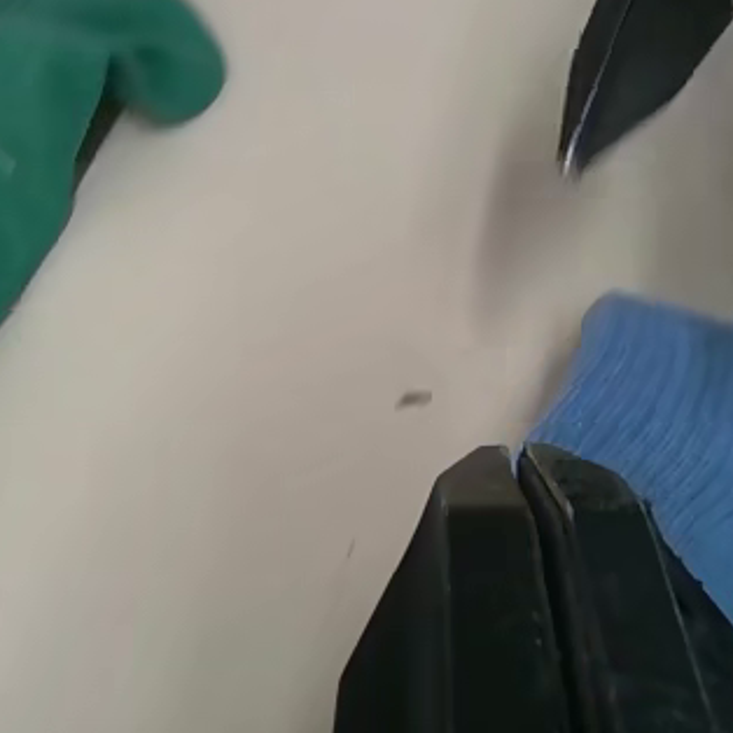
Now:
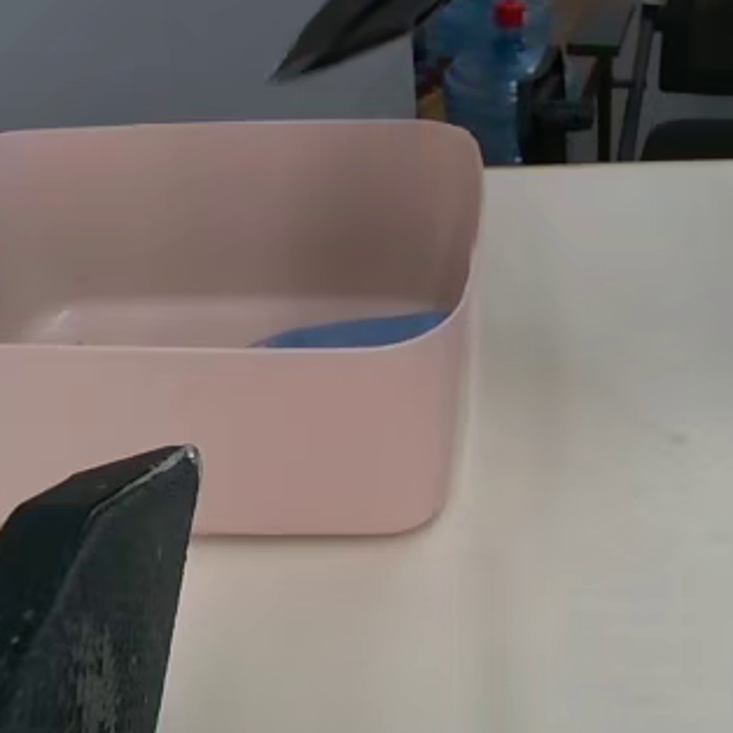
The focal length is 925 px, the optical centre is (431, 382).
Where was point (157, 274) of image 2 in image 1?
out of view
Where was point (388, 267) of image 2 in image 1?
out of view
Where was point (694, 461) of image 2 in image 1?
out of view
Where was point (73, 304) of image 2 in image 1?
out of view
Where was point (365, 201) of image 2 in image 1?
out of view
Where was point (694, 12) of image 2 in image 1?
out of view
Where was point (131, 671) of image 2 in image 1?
on the gripper
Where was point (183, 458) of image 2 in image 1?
on the gripper
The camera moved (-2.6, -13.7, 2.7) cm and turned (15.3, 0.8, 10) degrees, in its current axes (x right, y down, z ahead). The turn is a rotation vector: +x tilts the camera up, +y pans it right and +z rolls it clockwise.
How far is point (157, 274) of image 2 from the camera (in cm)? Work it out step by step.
Match in image 1: out of view, so can't triangulate
Depth by eye ≈ 44.5 cm
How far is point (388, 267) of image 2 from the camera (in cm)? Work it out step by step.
Match in image 1: out of view, so can't triangulate
Depth by eye ≈ 43.1 cm
